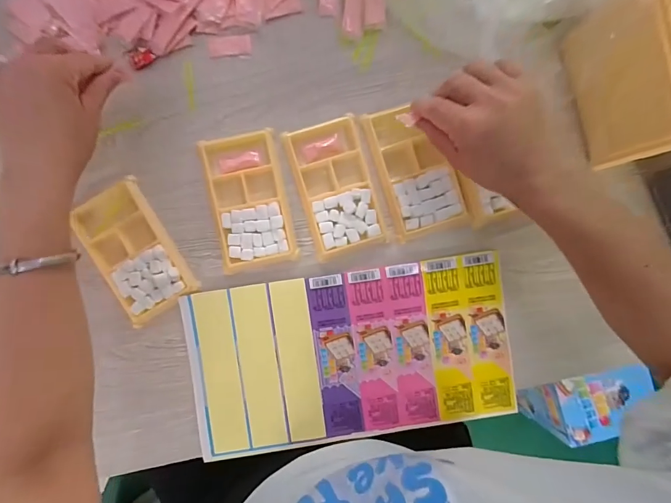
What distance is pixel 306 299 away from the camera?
379 mm

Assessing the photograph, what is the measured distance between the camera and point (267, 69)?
15.27 inches

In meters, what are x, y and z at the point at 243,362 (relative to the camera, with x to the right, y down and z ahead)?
(-0.096, 0.115, 0.371)

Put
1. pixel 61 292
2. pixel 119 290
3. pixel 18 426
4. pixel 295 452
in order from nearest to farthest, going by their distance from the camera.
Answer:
1. pixel 18 426
2. pixel 61 292
3. pixel 119 290
4. pixel 295 452

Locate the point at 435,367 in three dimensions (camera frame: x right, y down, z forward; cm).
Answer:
(10.4, 12.3, 40.1)

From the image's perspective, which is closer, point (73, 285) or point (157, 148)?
point (73, 285)

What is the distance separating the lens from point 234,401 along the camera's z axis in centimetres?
37.5

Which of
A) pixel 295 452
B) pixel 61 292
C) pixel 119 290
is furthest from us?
pixel 295 452

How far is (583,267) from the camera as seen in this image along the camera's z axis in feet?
1.115

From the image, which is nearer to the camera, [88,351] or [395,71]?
[88,351]

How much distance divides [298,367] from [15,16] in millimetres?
456

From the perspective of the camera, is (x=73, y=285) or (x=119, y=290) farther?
(x=119, y=290)

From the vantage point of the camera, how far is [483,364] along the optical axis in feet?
1.328

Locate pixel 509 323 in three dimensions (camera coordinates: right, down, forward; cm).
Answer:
(22.9, 9.7, 51.4)

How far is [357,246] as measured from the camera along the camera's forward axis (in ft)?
1.271

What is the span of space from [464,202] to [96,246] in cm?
38.2

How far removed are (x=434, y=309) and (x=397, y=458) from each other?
0.153 metres

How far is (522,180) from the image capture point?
322mm

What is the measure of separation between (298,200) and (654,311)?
12.38 inches

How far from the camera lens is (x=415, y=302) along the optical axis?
0.394m

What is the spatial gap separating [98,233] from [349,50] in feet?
1.051

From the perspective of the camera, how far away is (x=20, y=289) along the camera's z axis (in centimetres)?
24.6

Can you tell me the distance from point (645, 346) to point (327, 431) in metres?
0.292
